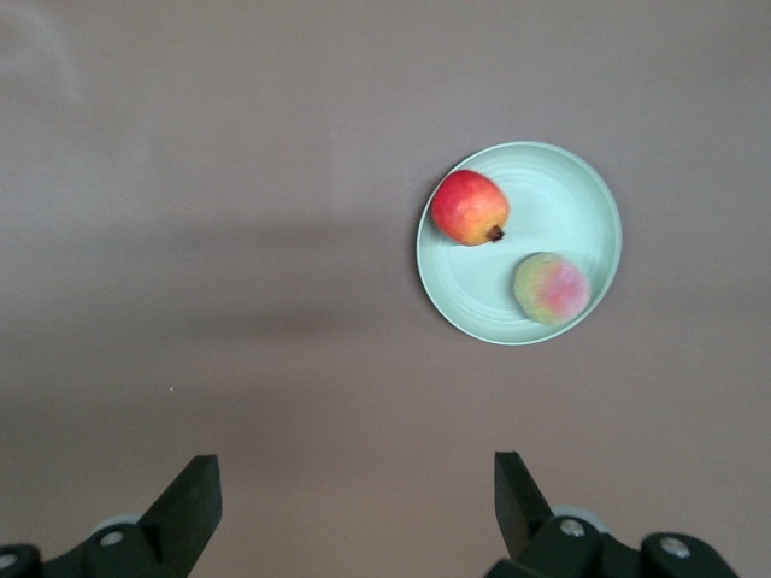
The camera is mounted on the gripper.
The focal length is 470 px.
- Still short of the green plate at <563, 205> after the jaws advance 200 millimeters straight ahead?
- yes
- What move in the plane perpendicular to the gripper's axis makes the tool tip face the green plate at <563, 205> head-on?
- 210 millimeters to the right / 113 millimeters up
